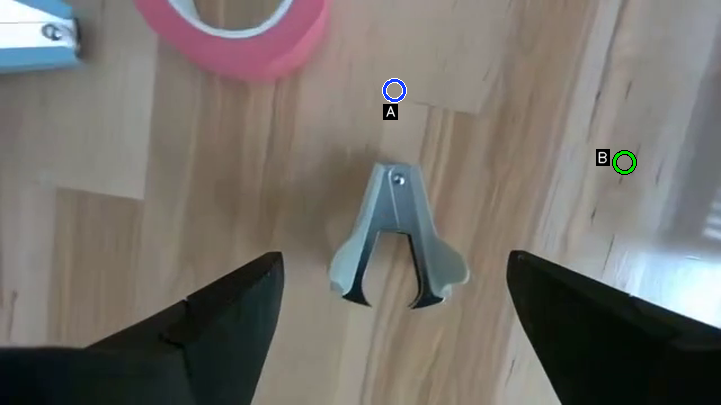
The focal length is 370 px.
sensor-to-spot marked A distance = 6 inches
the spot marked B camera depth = 6 inches
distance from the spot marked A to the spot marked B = 4 inches
